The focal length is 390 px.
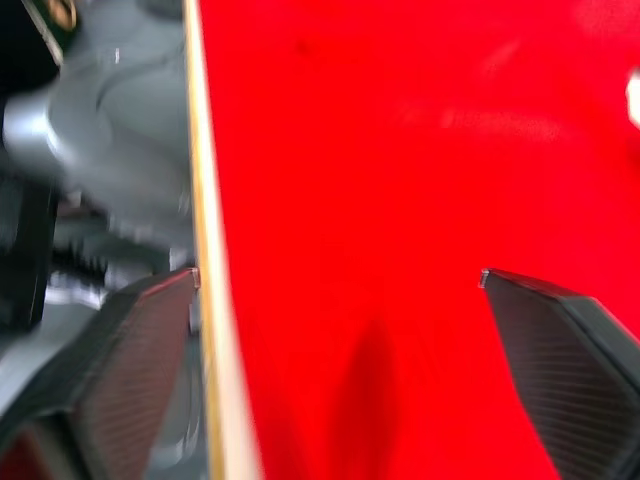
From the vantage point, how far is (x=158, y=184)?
38.5 centimetres

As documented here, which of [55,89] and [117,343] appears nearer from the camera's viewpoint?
[117,343]

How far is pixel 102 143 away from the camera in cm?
33.0

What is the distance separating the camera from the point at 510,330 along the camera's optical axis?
0.089 meters

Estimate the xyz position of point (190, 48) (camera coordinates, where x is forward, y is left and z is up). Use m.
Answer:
(0.232, 0.078, 0.113)

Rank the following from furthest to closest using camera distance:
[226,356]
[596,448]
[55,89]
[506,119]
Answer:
[55,89]
[506,119]
[226,356]
[596,448]

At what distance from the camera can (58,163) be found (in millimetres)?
310

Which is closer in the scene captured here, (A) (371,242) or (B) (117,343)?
(B) (117,343)

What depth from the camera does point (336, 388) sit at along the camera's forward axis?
13.7cm

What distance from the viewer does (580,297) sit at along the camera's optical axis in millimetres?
72

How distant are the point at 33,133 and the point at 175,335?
0.299 metres

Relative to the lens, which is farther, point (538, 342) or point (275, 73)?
point (275, 73)

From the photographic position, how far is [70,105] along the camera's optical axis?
0.314m

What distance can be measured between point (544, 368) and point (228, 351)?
10.9 centimetres

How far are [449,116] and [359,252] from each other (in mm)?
103

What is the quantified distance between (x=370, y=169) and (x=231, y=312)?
0.094 metres

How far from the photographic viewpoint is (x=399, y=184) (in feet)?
0.619

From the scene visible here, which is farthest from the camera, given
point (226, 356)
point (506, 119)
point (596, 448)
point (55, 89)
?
point (55, 89)

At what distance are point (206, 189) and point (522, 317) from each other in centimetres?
14.5

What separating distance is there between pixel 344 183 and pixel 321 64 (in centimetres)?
8.7

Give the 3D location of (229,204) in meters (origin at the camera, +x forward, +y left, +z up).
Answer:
(0.184, 0.043, 0.016)

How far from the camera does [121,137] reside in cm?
34.5

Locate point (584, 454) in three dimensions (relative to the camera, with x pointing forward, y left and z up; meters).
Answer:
(0.064, -0.043, -0.035)
